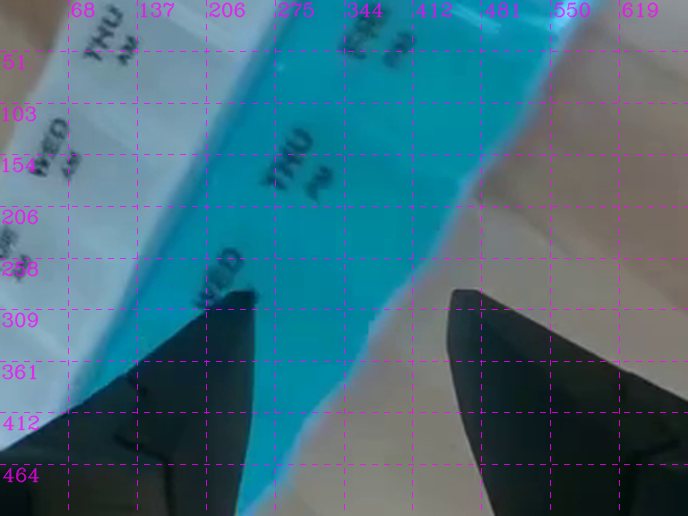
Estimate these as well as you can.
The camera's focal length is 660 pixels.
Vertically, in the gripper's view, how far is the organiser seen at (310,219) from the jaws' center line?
up: 0.9 cm
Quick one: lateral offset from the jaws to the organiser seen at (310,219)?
left: 0.7 cm
